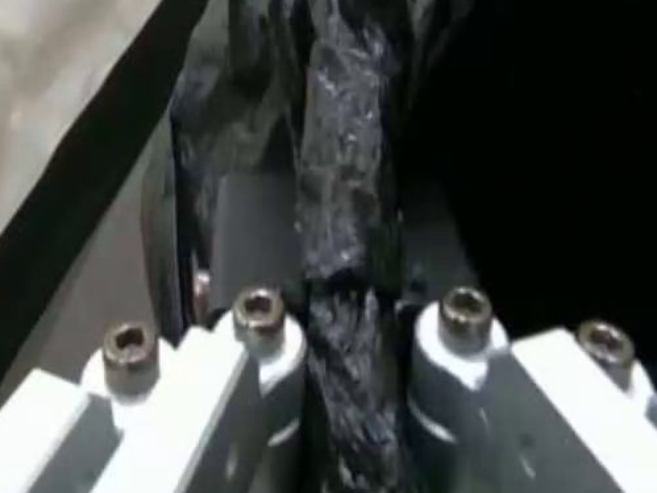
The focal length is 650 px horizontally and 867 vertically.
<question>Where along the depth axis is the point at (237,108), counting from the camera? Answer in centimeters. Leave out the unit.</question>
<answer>12.8</answer>
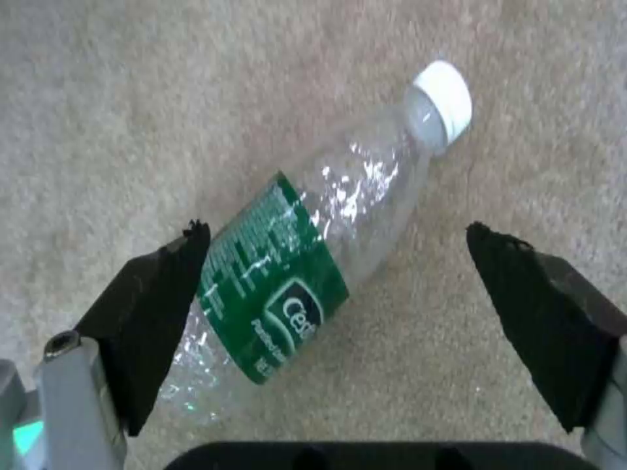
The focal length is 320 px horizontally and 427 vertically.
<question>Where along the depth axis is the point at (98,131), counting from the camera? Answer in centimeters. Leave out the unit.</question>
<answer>21.1</answer>
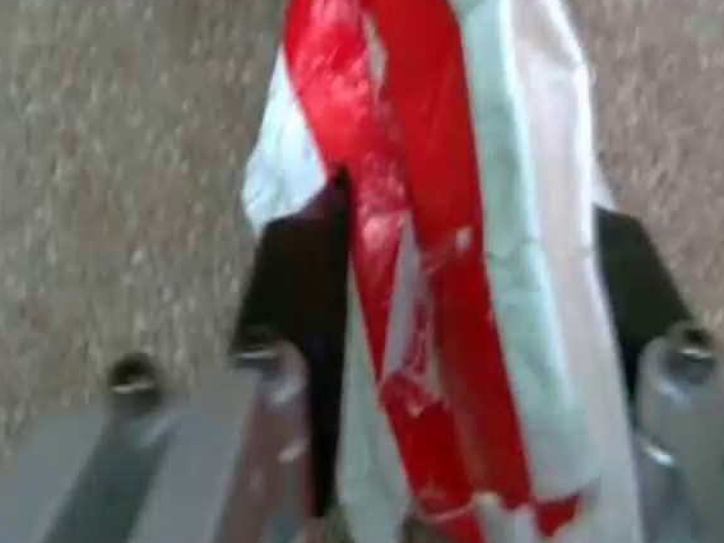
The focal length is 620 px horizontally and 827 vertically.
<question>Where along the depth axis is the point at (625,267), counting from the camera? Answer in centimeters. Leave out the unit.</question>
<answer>9.9</answer>
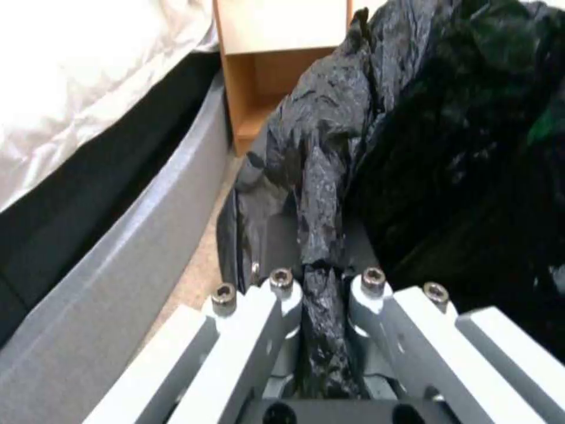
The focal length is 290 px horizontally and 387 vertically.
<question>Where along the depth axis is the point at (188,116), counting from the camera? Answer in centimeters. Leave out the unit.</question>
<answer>80.2</answer>
